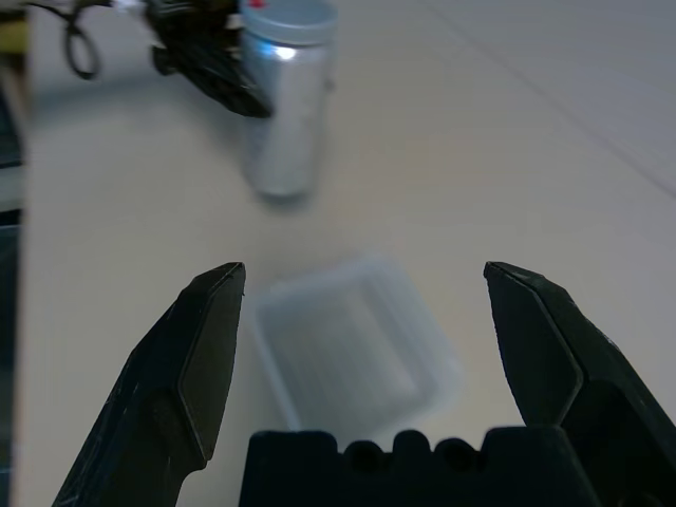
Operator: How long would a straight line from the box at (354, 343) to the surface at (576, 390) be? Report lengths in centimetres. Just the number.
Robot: 21.5
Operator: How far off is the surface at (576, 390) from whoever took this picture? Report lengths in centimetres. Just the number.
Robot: 7.9
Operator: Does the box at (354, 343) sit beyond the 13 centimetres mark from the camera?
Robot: yes
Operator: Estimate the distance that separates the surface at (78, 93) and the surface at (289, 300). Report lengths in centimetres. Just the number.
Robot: 36.0
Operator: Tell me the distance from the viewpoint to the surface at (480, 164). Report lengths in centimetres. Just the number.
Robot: 44.3
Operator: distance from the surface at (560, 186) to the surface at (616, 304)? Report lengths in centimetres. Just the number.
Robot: 14.7
